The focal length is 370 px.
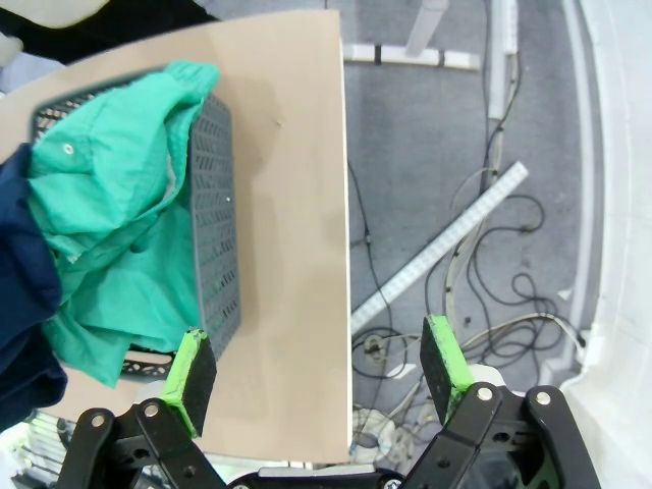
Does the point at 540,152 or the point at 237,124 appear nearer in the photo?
the point at 237,124

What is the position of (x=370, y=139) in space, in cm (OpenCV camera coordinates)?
(15.6, -39.6, 125.7)

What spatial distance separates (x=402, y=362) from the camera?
138.8 cm

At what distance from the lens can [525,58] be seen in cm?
114.3

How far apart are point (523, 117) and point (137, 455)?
4.821 feet

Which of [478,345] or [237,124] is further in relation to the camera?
[478,345]

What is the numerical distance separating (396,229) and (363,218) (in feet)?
0.42

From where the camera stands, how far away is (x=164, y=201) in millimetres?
254

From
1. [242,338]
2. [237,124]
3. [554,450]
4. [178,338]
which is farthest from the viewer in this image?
[242,338]

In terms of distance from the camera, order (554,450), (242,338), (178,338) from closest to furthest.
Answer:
(554,450) < (178,338) < (242,338)

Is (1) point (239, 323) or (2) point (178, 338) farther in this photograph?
(1) point (239, 323)

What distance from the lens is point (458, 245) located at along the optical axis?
51.23 inches

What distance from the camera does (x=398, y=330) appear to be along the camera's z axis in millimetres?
1372

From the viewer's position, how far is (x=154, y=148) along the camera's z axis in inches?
8.73

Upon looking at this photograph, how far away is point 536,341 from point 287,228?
52.35 inches

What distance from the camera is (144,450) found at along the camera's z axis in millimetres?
86

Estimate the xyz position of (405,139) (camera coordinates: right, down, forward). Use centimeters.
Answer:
(28.2, -39.8, 124.9)

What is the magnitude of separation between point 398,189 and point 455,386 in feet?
4.04

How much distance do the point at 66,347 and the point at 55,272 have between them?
0.08 metres

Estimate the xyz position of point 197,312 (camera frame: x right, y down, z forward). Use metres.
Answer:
(-0.124, 0.058, 0.341)

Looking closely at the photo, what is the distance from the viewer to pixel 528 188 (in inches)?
48.68

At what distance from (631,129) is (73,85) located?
1.52 m

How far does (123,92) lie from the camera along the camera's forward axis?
21.7 centimetres
